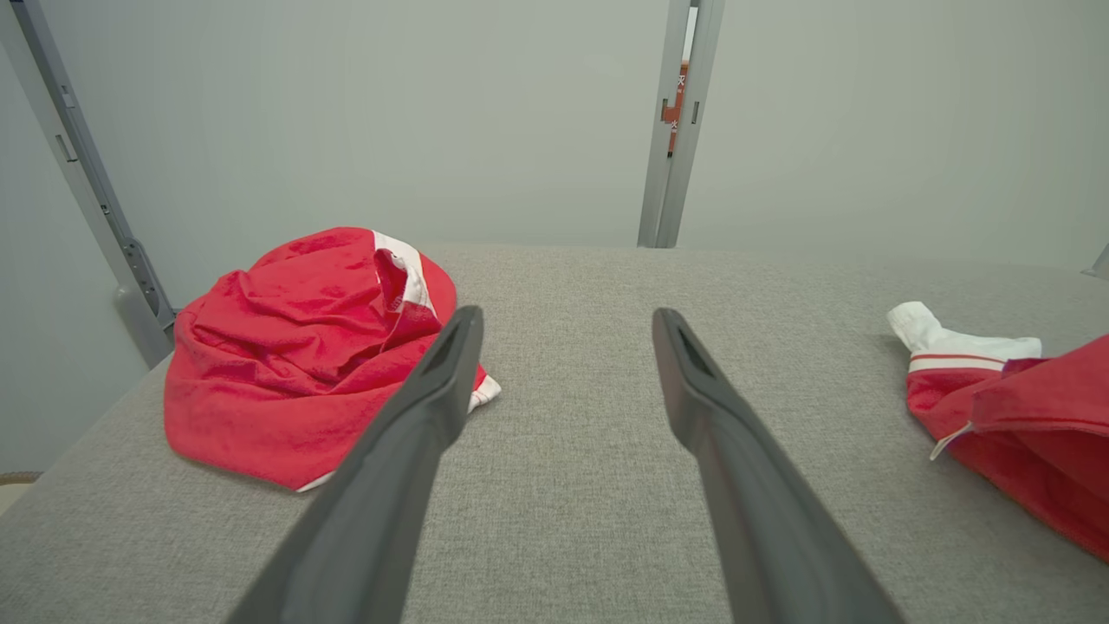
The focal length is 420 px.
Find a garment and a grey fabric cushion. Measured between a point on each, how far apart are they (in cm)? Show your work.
Garment: pixel (306, 336), depth ≈ 27.3 cm
Grey fabric cushion: pixel (567, 538), depth ≈ 19.7 cm
Offset across the image ≈ 18.9 cm
Depth offset = 27.3 − 19.7 = 7.6 cm
Straight-line distance = √(offset across the image² + depth offset²) = √(18.9² + 7.6²) = 20.4 cm
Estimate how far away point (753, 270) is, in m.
0.433
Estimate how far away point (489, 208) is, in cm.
76.4
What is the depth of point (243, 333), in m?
0.267
